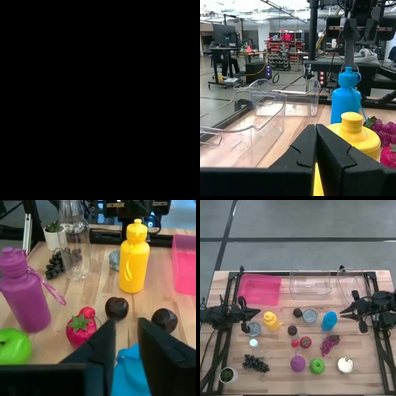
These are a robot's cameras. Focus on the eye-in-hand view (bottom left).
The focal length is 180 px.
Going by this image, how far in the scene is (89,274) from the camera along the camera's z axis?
583 millimetres

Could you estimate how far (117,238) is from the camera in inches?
28.33

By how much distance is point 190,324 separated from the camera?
423 mm

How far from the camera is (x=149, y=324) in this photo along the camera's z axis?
9.4 cm

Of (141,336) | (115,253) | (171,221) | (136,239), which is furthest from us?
(171,221)

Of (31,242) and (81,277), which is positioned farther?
(31,242)

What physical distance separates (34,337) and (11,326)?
0.227ft

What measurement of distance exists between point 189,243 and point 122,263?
350 mm

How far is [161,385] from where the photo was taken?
6.8 cm

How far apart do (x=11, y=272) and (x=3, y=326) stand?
0.18 metres

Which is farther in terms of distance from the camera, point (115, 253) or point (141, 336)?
point (115, 253)

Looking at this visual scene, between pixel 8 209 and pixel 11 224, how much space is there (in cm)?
68.0

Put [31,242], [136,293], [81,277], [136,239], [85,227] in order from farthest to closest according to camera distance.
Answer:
[31,242], [81,277], [136,293], [85,227], [136,239]

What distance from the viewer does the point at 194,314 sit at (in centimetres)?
44.5

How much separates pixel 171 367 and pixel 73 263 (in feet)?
1.57

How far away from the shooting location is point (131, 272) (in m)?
0.45

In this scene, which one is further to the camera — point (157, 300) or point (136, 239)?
point (157, 300)

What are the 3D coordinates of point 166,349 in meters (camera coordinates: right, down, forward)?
(0.026, 0.019, 0.066)

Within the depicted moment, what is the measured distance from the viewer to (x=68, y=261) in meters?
0.51

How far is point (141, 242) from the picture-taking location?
1.365ft

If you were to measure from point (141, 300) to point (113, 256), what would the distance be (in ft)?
0.62

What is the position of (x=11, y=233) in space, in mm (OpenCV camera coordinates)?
(-359, -272, 786)

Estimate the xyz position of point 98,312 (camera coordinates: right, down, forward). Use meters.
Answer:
(0.003, 0.036, 0.466)
